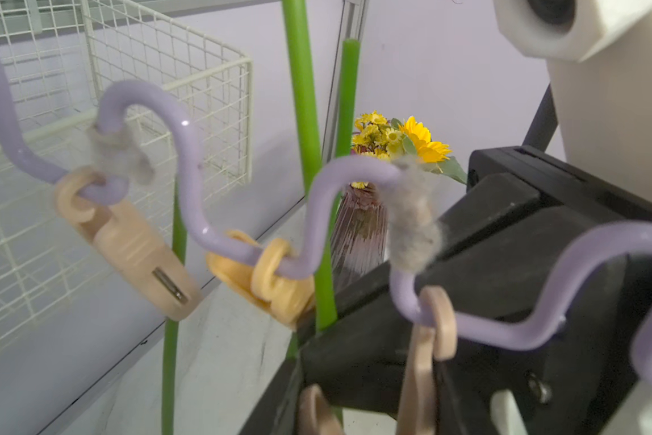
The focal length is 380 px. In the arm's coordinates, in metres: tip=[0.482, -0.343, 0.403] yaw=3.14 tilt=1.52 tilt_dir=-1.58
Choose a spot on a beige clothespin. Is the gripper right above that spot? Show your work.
Beige clothespin: at (416, 360)
Where the gripper would land: (372, 380)
Error right in the image ≈ 0.007 m
Error up in the image ≈ -0.006 m (measured in the arm's xy plane; from this camera angle, the point appears above the landing spot)
Image right, in the arm's axes = (cos(yaw), sin(yaw)) = (cos(3.14), sin(3.14)) = (-1.000, 0.002)
Image up, in the arm's axes = (-sin(yaw), cos(yaw)) = (-0.002, -1.000)
Move = error right · image right + error up · image up = 0.007 · (-1.000, 0.002) + (-0.006) · (-0.002, -1.000) = (-0.007, 0.006) m
Target = tip + move = (0.482, -0.343) + (-0.007, 0.006) = (0.475, -0.337) m
Distance to move = √((-0.007)² + 0.006²) = 0.009 m
Lined up (within 0.02 m)? 0.009 < 0.02, so yes
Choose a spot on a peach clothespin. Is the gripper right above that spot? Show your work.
Peach clothespin: at (416, 394)
Where the gripper would land: (372, 380)
Error right in the image ≈ 0.007 m
Error up in the image ≈ -0.011 m
Image right, in the arm's axes = (cos(yaw), sin(yaw)) = (cos(3.14), sin(3.14)) = (-1.000, 0.002)
Image up, in the arm's axes = (-sin(yaw), cos(yaw)) = (-0.002, -1.000)
Move = error right · image right + error up · image up = 0.007 · (-1.000, 0.002) + (-0.011) · (-0.002, -1.000) = (-0.007, 0.011) m
Target = tip + move = (0.482, -0.343) + (-0.007, 0.011) = (0.475, -0.332) m
Distance to move = √((-0.007)² + 0.011²) = 0.013 m
Lined up (within 0.02 m)? 0.013 < 0.02, so yes
